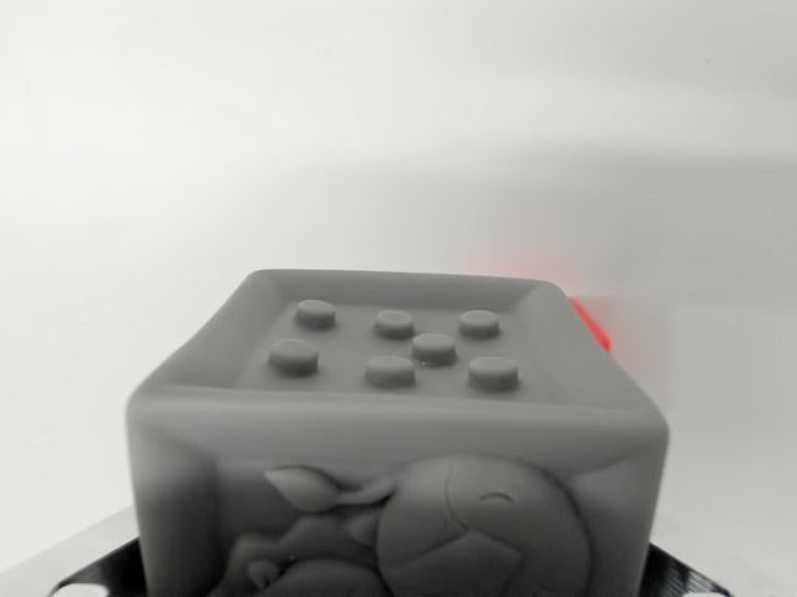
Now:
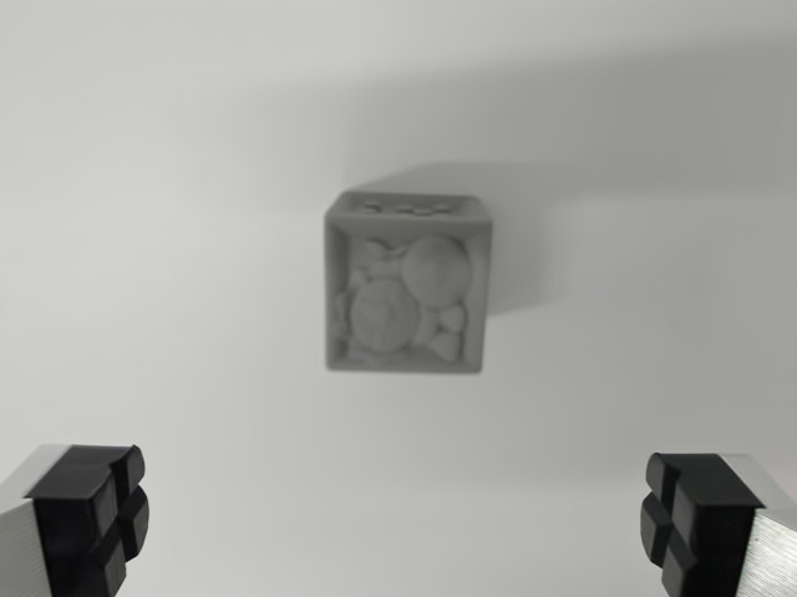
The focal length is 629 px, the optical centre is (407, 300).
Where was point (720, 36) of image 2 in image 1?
out of view
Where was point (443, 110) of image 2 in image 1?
out of view
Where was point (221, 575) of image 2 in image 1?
out of view
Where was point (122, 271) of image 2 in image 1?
out of view
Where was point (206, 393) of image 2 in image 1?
out of view
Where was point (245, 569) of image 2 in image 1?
out of view
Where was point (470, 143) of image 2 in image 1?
out of view
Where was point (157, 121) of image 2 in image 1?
out of view
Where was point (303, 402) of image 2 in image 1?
out of view
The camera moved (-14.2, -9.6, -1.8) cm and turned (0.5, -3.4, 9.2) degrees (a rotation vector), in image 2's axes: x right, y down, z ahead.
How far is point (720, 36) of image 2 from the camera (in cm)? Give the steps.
Match in image 1: out of view, so can't triangulate
Depth ~ 23.2 cm
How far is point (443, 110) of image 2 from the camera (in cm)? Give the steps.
Match in image 1: out of view, so can't triangulate
Depth ~ 24.1 cm
